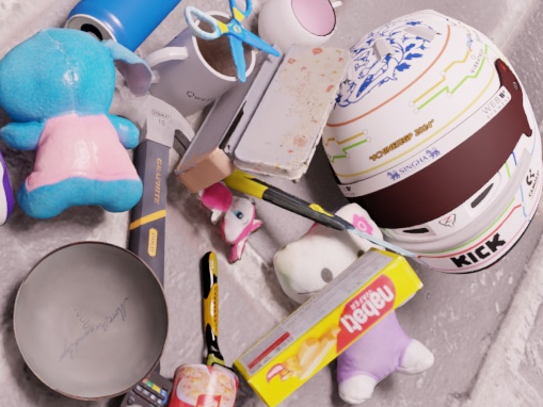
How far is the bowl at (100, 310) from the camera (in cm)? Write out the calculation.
Edge pixels: (91, 241), (91, 400)
Actual size across the line of sight ≈ 15.2 cm
Size in pixels = 400 - 241 = 159 px
Focal length ≈ 980 px
Distance from the camera = focal length · actual size / size in pixels = 980 · 15.2 / 159 = 93.7 cm
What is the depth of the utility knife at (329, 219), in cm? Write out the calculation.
Edge pixels: (226, 179), (414, 254)
Actual size across the line of sight ≈ 22.2 cm
Size in pixels = √((414 - 226)² + (254 - 179)²) = 202 px
Distance from the camera = focal length · actual size / size in pixels = 980 · 22.2 / 202 = 107.7 cm
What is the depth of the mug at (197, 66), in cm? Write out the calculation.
Edge pixels: (148, 64), (234, 64)
Actual size across the line of sight ≈ 9.5 cm
Size in pixels = 234 - 148 = 86 px
Distance from the camera = focal length · actual size / size in pixels = 980 · 9.5 / 86 = 108.3 cm
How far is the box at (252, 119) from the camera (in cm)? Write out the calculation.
Edge pixels: (180, 181), (349, 54)
Actual size across the line of sight ≈ 22.9 cm
Size in pixels = √((349 - 180)² + (181 - 54)²) = 211 px
Distance from the camera = focal length · actual size / size in pixels = 980 · 22.9 / 211 = 106.4 cm
